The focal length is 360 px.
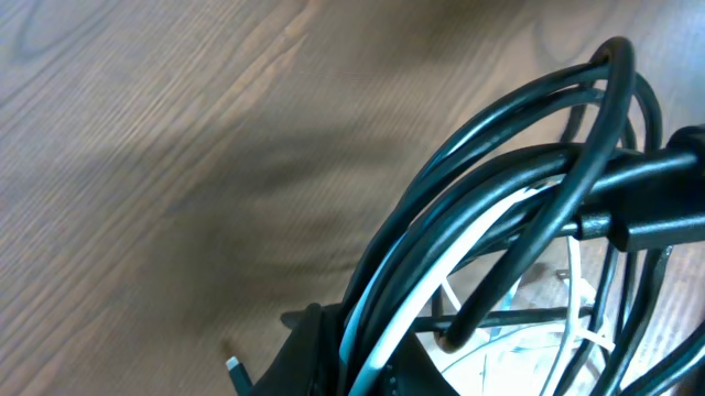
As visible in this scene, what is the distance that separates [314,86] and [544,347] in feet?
0.909

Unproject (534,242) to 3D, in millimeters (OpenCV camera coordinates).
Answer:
(32, 8, 64)

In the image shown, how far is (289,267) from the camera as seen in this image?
0.916ft

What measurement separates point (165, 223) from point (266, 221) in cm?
8.5

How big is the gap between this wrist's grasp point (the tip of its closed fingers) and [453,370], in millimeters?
191

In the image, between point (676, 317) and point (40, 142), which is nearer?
point (676, 317)

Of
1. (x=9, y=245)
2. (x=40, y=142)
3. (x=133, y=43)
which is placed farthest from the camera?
(x=133, y=43)

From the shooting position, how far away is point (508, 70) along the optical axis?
31.4cm

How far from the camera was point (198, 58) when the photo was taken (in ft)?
1.114

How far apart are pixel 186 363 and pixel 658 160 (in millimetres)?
299

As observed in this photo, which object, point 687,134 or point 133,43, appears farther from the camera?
point 133,43

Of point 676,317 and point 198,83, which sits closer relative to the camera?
point 676,317

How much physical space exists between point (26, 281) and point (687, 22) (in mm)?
608

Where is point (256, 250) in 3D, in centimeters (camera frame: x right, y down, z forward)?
(-7.9, 4.1, 28.5)

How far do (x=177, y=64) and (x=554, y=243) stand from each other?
0.366 m

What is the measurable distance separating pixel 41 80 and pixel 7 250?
165 mm

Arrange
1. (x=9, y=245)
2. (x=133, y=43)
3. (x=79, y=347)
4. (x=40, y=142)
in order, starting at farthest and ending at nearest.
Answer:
(x=133, y=43) → (x=40, y=142) → (x=9, y=245) → (x=79, y=347)

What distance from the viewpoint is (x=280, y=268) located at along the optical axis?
279 millimetres

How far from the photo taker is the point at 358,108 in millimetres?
313

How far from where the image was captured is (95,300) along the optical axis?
28.2cm

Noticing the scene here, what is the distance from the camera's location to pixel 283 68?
0.330 m

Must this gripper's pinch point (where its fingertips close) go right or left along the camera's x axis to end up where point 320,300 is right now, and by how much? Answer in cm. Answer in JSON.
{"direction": "left", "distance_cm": 2.6}

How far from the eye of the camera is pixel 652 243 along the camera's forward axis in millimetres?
68

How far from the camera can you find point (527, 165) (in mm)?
68

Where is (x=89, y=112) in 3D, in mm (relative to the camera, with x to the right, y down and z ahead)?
(-248, -80, 331)

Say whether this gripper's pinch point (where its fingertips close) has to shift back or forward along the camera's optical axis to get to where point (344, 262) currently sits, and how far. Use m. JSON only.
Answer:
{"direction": "forward", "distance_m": 0.182}

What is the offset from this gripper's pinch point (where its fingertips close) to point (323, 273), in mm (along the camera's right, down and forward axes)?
(-24, 24, 181)
